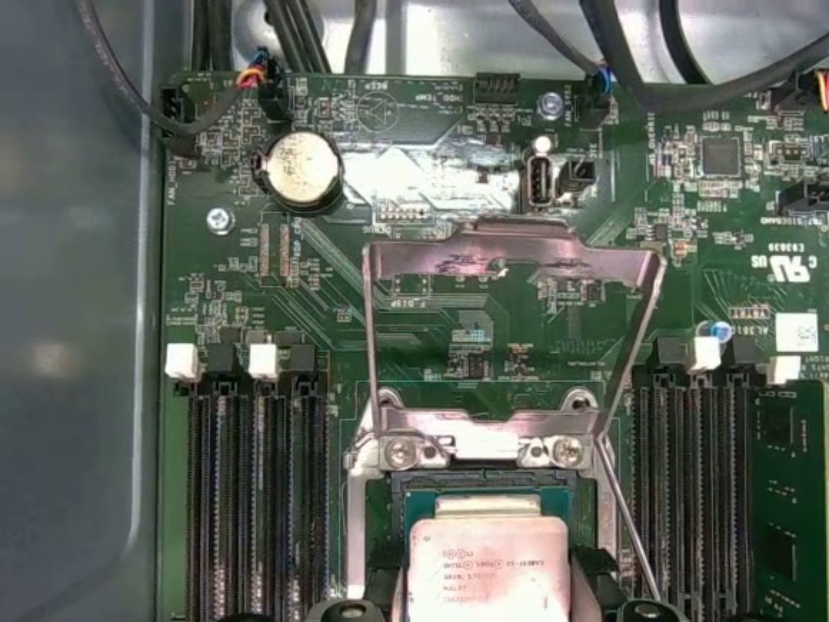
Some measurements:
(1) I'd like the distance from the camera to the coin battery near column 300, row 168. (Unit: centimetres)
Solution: Depth: 15.7 centimetres.
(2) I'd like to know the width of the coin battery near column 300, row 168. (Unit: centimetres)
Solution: 2.4 centimetres, roughly.
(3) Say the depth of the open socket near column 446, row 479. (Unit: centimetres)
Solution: Its depth is about 15.6 centimetres.
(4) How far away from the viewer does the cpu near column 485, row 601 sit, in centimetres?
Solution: It's about 15.0 centimetres away.
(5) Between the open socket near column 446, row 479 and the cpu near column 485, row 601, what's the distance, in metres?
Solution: Looks like 0.033 metres.
